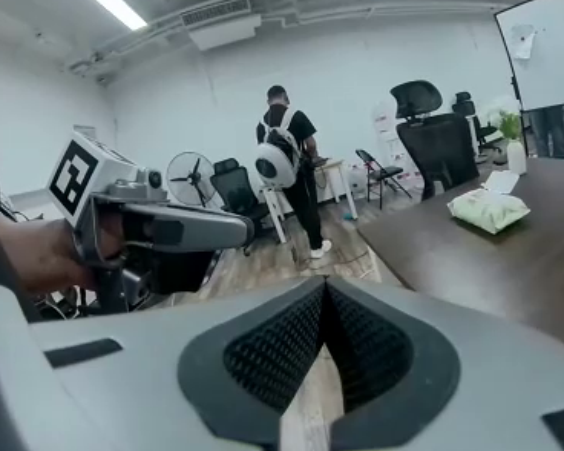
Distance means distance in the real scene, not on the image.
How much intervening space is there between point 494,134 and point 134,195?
5.220 metres

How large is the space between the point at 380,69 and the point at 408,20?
3.900 ft

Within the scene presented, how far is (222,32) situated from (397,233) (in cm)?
345.4

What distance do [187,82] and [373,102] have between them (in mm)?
2983

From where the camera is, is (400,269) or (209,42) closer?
(400,269)

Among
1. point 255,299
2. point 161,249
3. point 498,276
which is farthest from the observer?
point 498,276

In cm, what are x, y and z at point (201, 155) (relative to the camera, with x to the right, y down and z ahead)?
(-121.6, -98.0, 330.0)

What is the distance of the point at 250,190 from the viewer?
127.64 inches

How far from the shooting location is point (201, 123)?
10.887 feet

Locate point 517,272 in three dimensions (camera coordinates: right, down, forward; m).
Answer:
(0.383, 0.107, 0.275)

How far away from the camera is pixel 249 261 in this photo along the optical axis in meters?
2.735

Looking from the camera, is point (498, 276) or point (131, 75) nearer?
point (498, 276)

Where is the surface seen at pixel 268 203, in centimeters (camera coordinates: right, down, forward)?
(-15.8, -25.7, 275.0)

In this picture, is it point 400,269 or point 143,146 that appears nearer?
point 400,269

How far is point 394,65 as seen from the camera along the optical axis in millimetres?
2816

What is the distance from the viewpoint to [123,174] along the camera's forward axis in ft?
0.674

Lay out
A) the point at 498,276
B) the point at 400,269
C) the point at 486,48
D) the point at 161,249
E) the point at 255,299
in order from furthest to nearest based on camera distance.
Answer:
1. the point at 486,48
2. the point at 400,269
3. the point at 498,276
4. the point at 161,249
5. the point at 255,299

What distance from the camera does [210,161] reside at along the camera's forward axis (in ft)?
11.419

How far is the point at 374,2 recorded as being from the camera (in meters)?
2.307

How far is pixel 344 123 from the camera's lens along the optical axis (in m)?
3.166

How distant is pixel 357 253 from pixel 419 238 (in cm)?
159.5

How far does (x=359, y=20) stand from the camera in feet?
8.591

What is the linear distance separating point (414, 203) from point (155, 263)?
287.3cm
